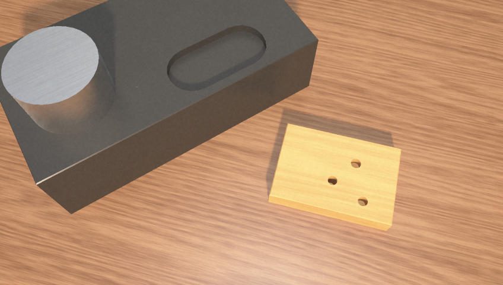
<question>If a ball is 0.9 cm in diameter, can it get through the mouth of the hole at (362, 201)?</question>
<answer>No</answer>
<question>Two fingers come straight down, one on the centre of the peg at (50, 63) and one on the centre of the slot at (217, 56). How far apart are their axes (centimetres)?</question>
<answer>8.0 cm</answer>
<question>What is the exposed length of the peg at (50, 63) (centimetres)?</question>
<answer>2.9 cm</answer>
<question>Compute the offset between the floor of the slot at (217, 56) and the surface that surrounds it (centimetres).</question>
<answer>0.5 cm</answer>
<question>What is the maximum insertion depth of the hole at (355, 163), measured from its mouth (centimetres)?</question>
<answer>0.5 cm</answer>
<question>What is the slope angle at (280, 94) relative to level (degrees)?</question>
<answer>90°</answer>
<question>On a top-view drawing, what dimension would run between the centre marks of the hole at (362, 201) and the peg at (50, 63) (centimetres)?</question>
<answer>16.3 cm</answer>
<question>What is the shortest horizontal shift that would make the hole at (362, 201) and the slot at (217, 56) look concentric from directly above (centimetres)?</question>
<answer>10.8 cm</answer>
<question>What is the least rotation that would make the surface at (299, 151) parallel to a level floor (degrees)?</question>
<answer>0°</answer>
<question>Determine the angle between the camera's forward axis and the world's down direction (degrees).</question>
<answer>26°</answer>
